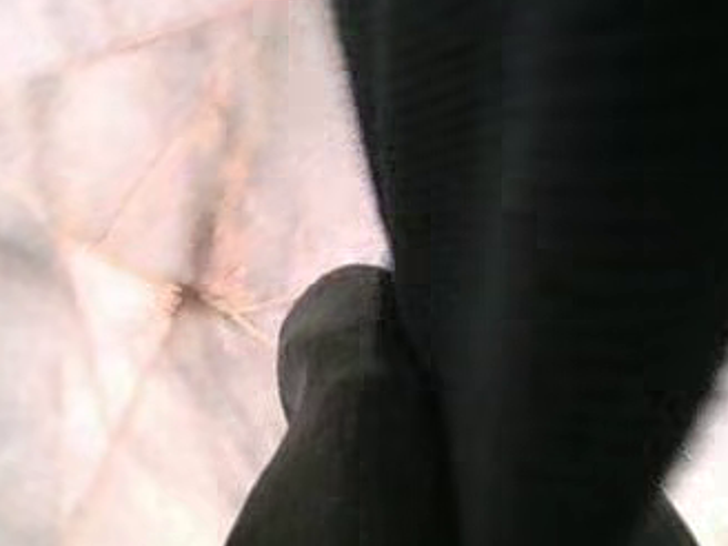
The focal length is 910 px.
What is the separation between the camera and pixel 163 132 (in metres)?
0.754

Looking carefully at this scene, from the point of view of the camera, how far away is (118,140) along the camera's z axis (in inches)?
30.39

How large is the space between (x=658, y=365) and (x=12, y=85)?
32.33 inches

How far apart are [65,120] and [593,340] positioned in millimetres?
776

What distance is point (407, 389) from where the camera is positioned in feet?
0.269

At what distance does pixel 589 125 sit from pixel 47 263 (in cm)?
80.4

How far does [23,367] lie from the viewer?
0.846m

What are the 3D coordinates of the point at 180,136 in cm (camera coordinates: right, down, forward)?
(-15.2, -11.2, 74.9)

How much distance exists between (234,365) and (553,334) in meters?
0.700

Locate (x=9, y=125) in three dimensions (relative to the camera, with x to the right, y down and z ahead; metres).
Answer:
(-0.318, -0.132, 0.811)

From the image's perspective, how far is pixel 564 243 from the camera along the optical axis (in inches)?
3.03

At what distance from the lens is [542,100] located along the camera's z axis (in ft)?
0.247

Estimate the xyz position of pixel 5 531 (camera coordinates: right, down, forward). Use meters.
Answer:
(-0.353, 0.256, 0.885)

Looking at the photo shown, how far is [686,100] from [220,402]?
73.2 cm

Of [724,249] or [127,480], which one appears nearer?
[724,249]

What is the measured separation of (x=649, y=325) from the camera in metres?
0.076

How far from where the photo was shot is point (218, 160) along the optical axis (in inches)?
29.11

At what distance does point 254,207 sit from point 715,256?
2.212 ft

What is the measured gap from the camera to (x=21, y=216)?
821 mm

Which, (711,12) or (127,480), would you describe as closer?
(711,12)

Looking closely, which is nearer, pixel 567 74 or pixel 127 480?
pixel 567 74
